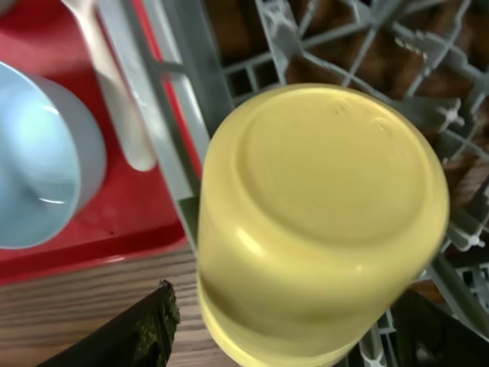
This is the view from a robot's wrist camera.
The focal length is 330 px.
Distance, please: fingertips to the small yellow cup at (318, 213). Tell me briefly. -> My estimate: 3.7 cm.
